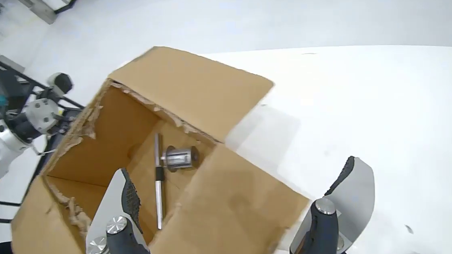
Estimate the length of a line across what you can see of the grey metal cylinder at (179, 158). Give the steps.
Actual size ≈ 8.0 cm
Endpoints: (161, 158), (199, 158)
Apparent size = 199 − 161 = 38 px
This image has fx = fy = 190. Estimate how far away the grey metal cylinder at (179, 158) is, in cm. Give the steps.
Depth = focal length × actual size ÷ apparent size = 190 × 8.0 ÷ 38 = 40.0 cm
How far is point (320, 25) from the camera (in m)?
1.21
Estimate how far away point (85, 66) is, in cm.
223.1
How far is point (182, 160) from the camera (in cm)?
39.3
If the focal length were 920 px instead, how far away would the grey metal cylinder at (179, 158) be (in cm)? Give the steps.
Depth = focal length × actual size ÷ apparent size = 920 × 8.0 ÷ 38 = 193.7 cm
